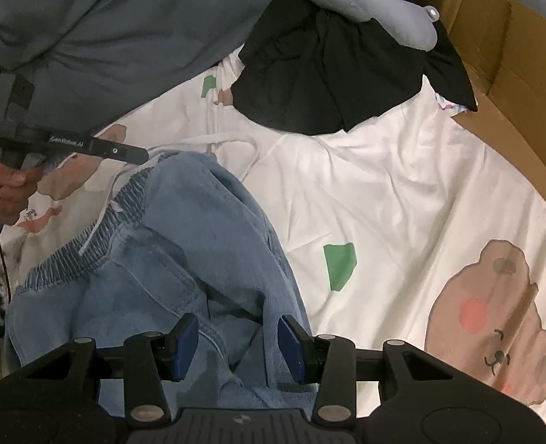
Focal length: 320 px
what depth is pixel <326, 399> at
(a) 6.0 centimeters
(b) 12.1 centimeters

a

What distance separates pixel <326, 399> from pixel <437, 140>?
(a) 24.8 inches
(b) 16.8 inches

b

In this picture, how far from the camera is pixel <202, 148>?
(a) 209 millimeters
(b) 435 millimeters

b

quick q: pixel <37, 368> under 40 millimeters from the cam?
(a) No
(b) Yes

a

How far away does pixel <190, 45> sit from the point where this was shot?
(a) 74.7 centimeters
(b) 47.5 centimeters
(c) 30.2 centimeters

b

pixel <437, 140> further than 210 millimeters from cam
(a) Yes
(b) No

a

